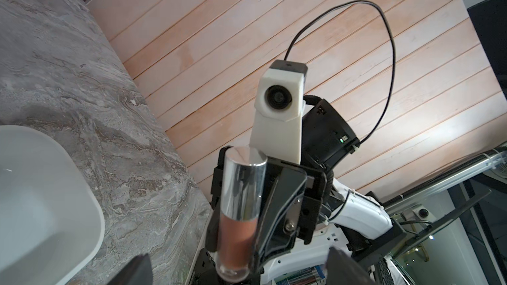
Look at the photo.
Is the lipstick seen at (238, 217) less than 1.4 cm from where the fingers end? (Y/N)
N.
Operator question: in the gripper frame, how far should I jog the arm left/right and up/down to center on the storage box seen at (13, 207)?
26.0 cm to the left, 9.6 cm down.
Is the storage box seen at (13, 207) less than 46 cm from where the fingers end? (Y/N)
Y.
